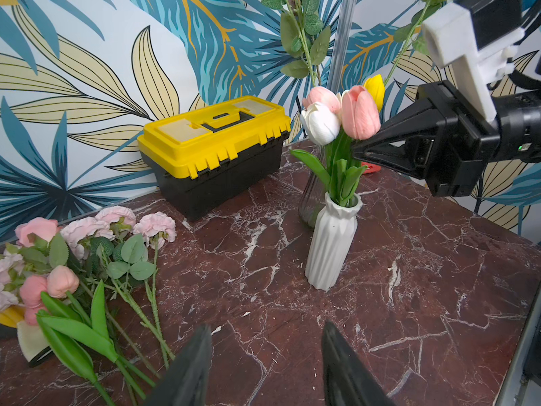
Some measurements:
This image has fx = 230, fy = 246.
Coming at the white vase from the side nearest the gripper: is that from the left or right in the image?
left
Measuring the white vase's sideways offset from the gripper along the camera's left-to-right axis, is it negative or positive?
positive
